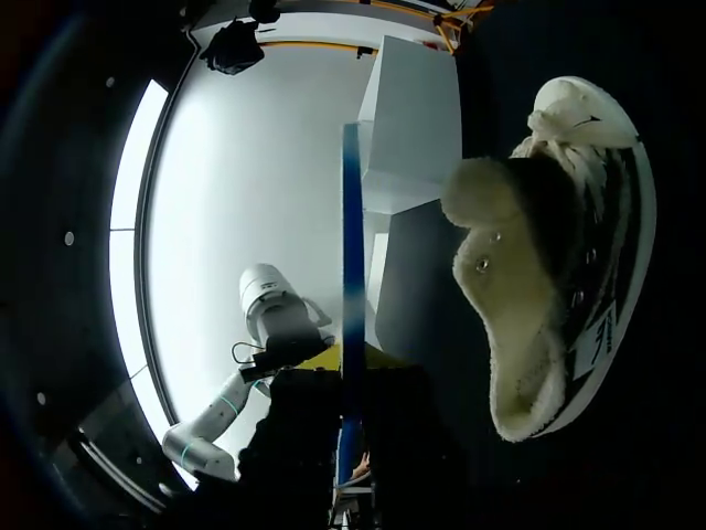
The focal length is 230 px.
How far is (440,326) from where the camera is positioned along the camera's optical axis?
32.4 centimetres

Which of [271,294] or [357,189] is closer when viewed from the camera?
[357,189]

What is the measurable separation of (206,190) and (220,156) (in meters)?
0.269

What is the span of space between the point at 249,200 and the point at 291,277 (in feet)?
1.985

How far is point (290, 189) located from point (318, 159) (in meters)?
0.271

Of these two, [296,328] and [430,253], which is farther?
[430,253]

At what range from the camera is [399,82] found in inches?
10.71

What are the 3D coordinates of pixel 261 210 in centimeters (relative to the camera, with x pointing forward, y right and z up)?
(144.4, -62.0, 35.4)

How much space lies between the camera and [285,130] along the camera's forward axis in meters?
1.369

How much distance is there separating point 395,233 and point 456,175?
0.542 meters

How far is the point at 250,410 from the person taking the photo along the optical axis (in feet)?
4.722

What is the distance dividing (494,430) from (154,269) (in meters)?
2.188

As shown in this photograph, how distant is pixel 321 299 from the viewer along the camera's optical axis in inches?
61.95

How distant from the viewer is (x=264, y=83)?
1276 millimetres

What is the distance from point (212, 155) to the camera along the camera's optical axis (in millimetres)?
1350

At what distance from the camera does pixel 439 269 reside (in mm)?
353

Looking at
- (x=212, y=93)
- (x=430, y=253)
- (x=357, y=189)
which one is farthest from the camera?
(x=212, y=93)

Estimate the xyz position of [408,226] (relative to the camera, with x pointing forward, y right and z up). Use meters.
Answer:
(0.520, 0.124, 0.083)

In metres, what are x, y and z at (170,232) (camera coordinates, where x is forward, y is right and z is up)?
(1.389, -1.442, 0.241)

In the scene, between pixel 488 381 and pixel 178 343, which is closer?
pixel 488 381

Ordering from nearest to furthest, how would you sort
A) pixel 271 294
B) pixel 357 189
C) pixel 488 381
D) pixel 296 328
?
pixel 357 189 → pixel 488 381 → pixel 296 328 → pixel 271 294

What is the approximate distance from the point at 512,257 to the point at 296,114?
169.4 cm

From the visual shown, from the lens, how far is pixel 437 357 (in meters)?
0.314
